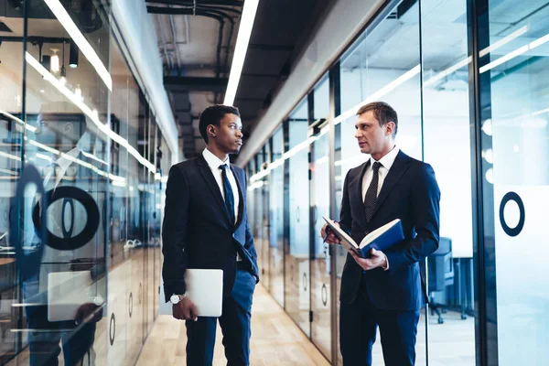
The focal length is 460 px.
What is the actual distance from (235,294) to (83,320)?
797 millimetres

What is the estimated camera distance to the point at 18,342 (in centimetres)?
148

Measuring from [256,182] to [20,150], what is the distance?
895cm

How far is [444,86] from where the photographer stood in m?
5.67

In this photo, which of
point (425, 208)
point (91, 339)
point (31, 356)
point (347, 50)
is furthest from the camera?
point (347, 50)

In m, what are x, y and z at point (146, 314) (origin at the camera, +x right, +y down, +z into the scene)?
(-1.40, 1.44, 5.07)

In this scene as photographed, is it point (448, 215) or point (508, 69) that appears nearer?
point (508, 69)

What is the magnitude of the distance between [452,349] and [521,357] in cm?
221

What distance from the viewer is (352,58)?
12.2ft

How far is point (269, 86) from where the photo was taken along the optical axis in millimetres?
6445

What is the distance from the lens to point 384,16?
2.99 meters

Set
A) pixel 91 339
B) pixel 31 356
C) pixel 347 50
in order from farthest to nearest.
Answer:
1. pixel 347 50
2. pixel 91 339
3. pixel 31 356

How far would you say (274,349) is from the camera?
4.53 metres

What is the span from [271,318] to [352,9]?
13.7 feet

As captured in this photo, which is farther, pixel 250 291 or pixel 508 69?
pixel 250 291

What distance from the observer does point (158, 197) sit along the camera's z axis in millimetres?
6996

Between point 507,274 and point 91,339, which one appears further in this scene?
point 91,339

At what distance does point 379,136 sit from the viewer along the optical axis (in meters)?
2.11

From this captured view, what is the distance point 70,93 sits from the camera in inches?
81.4

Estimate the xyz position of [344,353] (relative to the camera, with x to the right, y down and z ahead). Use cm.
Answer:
(32, 78, 213)

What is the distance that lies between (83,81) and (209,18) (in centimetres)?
330

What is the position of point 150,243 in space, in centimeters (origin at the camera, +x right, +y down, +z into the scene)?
(-151, 74, 565)

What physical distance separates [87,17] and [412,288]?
209 cm
